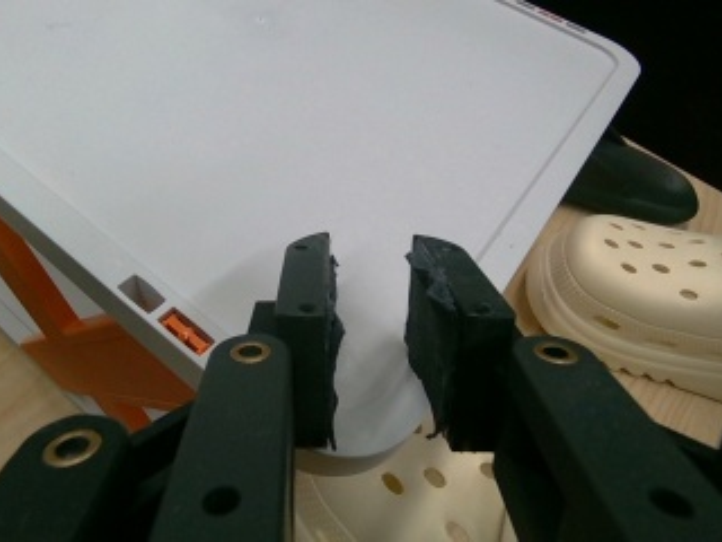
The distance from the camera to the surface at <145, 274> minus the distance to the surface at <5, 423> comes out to -14 cm.
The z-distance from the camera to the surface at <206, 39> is 17 cm.
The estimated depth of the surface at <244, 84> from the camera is 16 cm.
